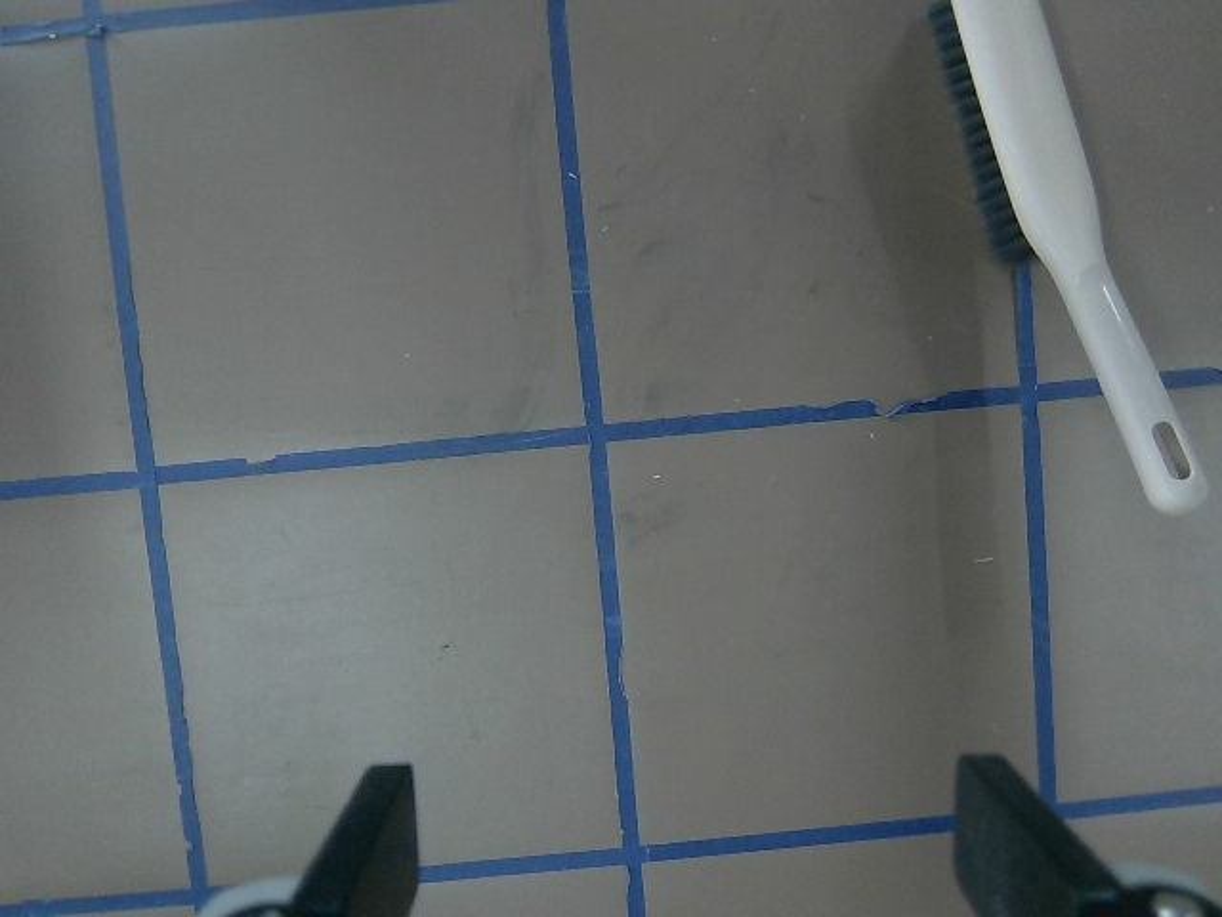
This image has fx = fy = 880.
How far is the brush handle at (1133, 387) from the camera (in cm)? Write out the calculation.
True size: about 12.2 cm
Edges: (1084, 270), (1186, 511)
Apparent size = sqrt((1186 - 1084)^2 + (511 - 270)^2) = 262 px
Distance from the camera = focal length * true size / apparent size = 880 * 12.2 / 262 = 41.0 cm
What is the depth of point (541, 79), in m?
0.47
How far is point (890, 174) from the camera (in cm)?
47.6
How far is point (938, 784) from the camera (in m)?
0.50
